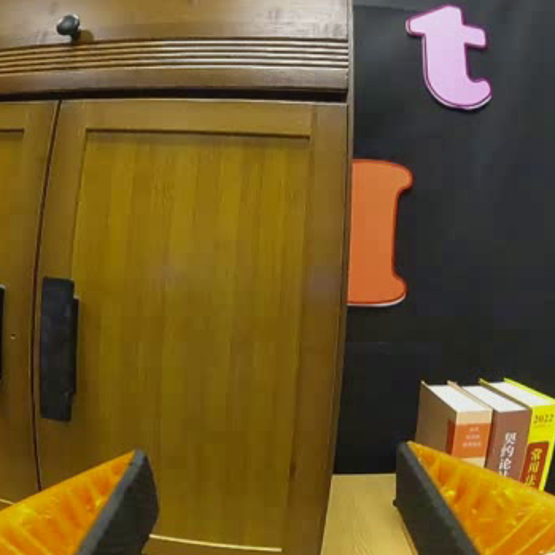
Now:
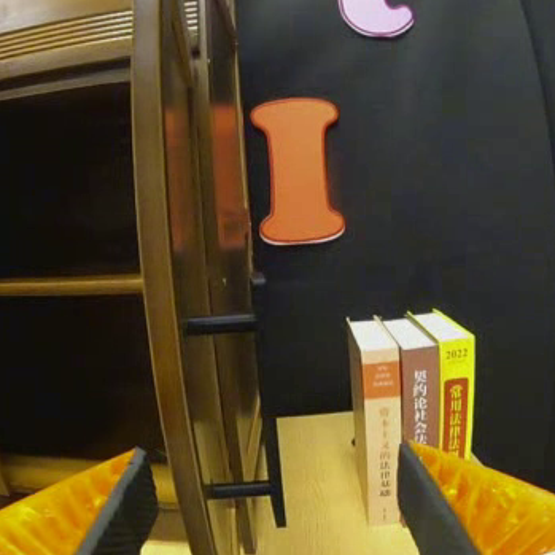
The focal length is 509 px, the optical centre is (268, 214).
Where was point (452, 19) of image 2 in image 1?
[527, 97]
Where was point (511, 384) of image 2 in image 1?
hidden
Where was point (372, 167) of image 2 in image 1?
[441, 236]
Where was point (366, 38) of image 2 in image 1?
[445, 108]
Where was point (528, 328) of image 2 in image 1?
out of view
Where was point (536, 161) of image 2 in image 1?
out of view
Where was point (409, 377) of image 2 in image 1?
[499, 439]
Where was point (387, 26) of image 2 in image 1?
[466, 97]
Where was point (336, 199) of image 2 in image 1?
[401, 265]
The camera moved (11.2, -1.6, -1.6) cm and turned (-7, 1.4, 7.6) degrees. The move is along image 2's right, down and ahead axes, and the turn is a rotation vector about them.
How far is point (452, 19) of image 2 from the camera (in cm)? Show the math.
In image 1: (527, 97)
Lens distortion: too large to triangulate
Depth by eye ≈ 106.3 cm
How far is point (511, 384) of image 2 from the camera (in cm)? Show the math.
In image 1: hidden, so can't triangulate
Depth by eye ≈ 99.8 cm
